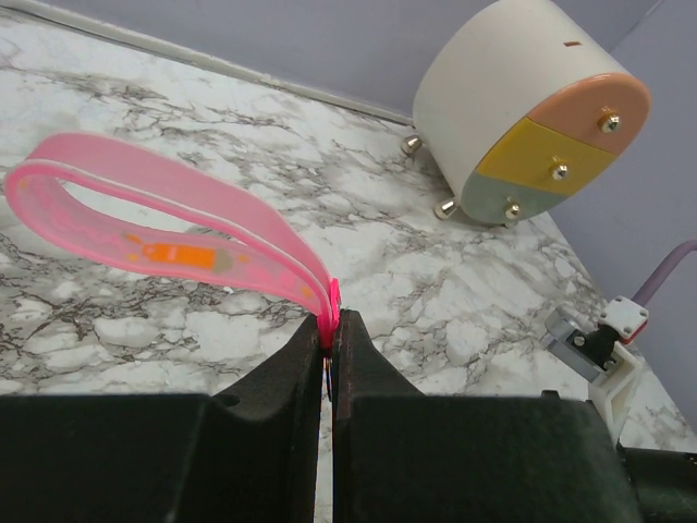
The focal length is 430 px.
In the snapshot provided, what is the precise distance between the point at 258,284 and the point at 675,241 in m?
0.772

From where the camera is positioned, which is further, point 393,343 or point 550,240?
point 550,240

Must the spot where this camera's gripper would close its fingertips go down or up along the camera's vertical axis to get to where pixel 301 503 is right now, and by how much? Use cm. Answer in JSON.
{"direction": "down", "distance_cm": 2.1}

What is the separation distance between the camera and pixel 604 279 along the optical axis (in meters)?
0.748

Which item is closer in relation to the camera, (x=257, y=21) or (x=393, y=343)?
(x=393, y=343)

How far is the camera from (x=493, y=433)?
0.105ft

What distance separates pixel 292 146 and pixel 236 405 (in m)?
0.470

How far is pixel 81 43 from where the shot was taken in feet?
1.391

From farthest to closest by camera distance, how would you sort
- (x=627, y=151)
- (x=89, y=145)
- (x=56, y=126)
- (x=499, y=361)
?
1. (x=627, y=151)
2. (x=499, y=361)
3. (x=56, y=126)
4. (x=89, y=145)

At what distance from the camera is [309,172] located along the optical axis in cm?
49.4

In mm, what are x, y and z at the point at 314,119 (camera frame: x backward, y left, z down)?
(-564, 51, -196)

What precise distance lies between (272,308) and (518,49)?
15.17 inches

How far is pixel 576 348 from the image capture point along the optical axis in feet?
0.793

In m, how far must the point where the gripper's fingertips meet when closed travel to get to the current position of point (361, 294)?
0.275

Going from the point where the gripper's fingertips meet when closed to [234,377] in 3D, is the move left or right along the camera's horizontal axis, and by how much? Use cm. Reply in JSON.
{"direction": "left", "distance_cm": 7.9}

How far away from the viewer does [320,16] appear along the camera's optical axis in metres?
0.538

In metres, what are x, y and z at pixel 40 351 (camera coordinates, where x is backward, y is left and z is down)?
(-0.257, 0.190, 0.051)

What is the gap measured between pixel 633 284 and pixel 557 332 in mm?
588

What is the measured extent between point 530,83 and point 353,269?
0.887 ft

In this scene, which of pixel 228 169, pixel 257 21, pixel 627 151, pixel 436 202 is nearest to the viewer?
pixel 228 169

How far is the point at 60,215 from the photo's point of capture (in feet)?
0.315

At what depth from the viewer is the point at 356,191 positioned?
0.520m

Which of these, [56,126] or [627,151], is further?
[627,151]

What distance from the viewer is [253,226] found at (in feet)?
0.351

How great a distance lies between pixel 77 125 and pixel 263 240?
1.157ft

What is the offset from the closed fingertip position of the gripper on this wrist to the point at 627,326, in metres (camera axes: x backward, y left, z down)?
(-0.076, -0.154, 0.013)

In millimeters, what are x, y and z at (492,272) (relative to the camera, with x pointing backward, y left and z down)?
(-574, -189, 8)
